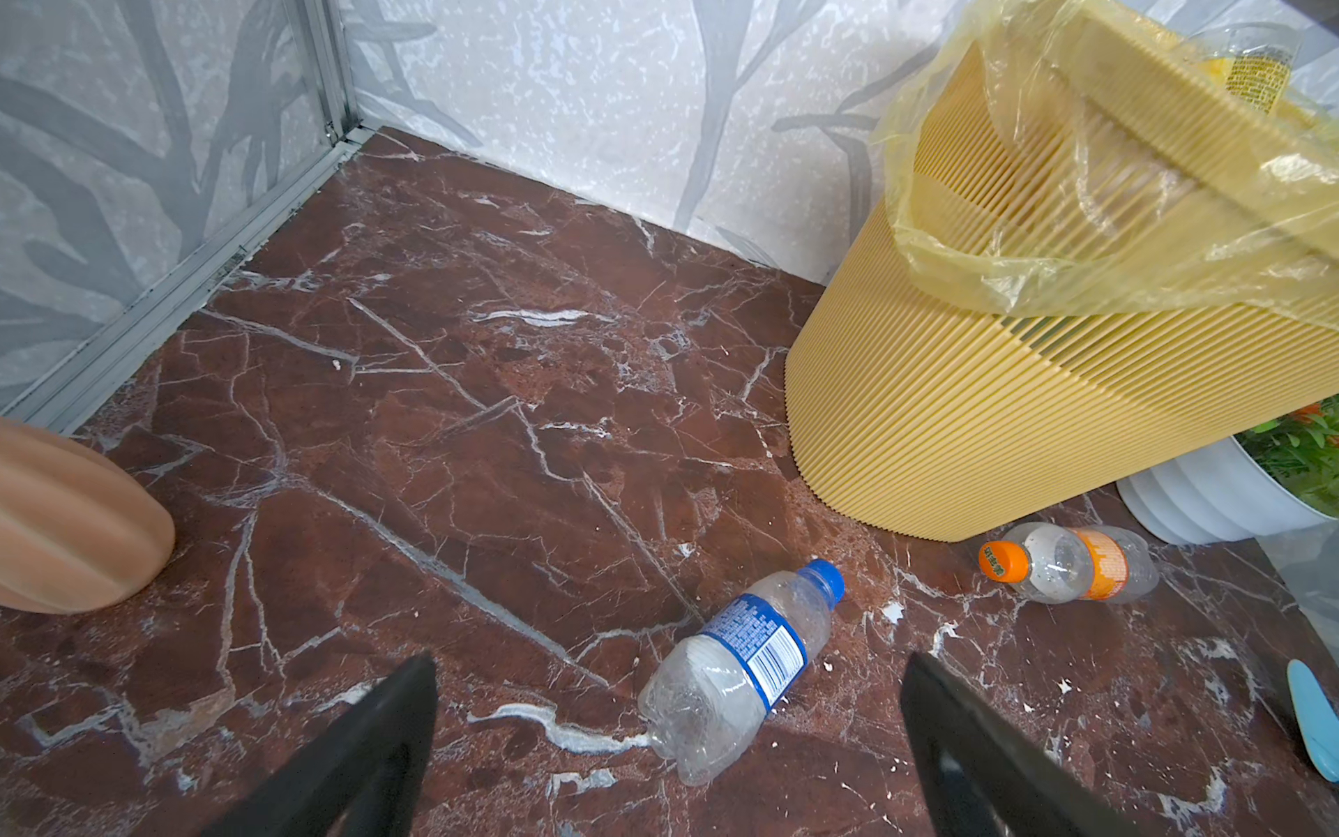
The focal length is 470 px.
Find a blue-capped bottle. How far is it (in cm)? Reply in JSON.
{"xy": [727, 672], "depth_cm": 25.1}
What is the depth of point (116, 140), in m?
0.329
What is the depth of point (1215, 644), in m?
0.456
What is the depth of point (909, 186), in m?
0.271
